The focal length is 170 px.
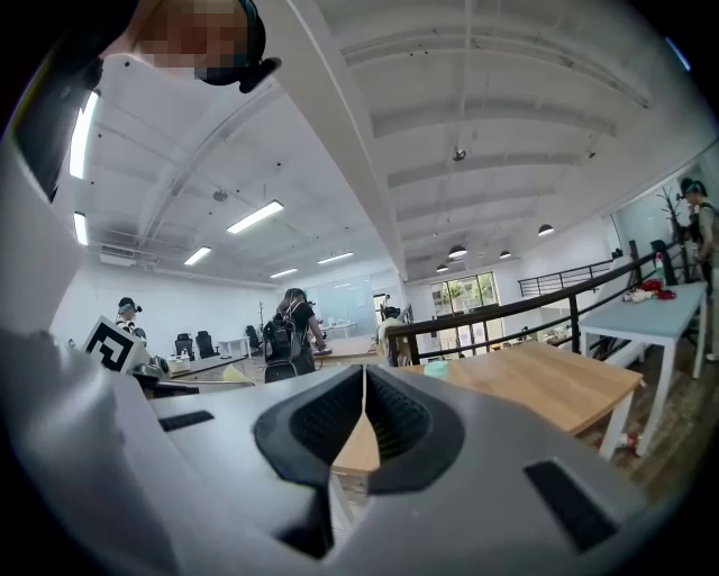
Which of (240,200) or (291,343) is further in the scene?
(240,200)

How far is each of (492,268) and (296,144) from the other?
6900 mm

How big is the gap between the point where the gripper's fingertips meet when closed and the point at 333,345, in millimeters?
2131

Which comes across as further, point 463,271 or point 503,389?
point 463,271

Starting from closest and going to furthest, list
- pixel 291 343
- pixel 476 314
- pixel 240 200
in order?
1. pixel 476 314
2. pixel 291 343
3. pixel 240 200

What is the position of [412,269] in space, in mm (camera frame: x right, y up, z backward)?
(1818, 551, -6158)

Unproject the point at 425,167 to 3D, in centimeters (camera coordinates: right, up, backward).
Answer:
(123.3, 236.2, -292.0)

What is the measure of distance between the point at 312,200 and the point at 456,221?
4.260 metres

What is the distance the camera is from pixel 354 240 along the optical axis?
5.594 meters

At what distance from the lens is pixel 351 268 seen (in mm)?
6032

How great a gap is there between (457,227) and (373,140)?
4049 mm

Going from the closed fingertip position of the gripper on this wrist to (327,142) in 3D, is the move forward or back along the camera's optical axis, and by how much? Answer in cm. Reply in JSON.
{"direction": "forward", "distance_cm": 71.7}

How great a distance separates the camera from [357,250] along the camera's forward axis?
19.091 ft

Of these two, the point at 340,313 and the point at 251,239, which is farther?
the point at 340,313

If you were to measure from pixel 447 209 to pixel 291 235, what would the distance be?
14.815 feet

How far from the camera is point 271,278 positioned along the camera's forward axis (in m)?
6.276

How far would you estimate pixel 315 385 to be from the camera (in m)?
0.074

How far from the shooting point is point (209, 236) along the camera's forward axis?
3.554 metres

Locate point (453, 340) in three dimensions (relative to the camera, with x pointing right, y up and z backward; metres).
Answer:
(3.503, -2.200, -6.041)

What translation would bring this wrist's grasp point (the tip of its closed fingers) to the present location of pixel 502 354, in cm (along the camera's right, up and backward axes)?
(83.5, -36.9, -69.8)

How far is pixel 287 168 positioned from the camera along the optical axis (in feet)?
8.057

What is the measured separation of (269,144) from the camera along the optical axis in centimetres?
190.6

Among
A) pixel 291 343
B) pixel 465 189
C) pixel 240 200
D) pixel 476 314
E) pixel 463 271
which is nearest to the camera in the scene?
pixel 476 314

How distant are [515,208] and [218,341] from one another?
1029.6cm

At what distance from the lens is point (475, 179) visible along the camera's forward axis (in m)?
3.099

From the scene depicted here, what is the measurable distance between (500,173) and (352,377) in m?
4.875

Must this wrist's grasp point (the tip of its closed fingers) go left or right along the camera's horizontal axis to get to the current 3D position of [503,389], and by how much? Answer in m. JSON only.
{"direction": "right", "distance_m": 0.568}
